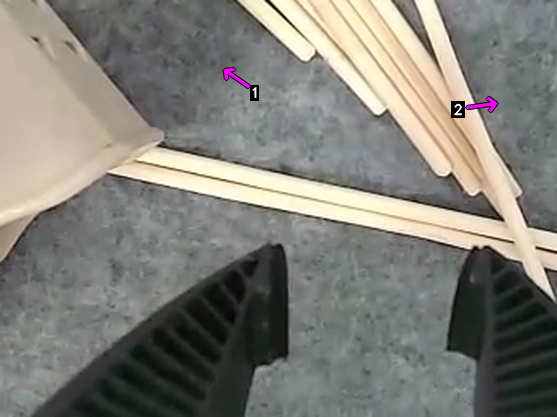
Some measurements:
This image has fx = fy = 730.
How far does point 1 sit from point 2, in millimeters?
roughly 87 millimeters
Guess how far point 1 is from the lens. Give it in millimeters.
roughly 229 millimeters
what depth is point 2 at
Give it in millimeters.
roughly 231 millimeters
